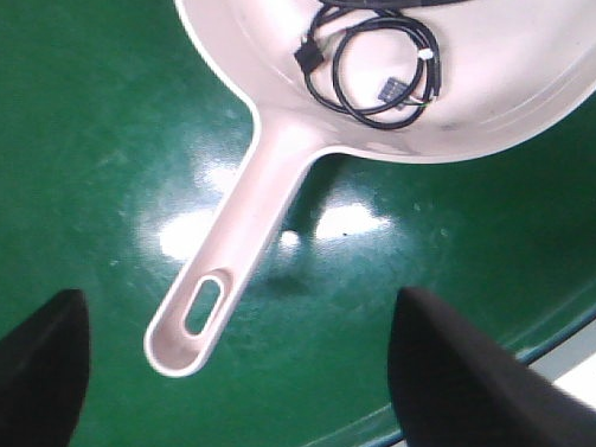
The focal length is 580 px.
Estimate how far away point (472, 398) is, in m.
0.084
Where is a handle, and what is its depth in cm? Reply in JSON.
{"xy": [284, 148], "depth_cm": 27.5}
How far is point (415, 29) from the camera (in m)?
0.296
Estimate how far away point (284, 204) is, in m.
0.264
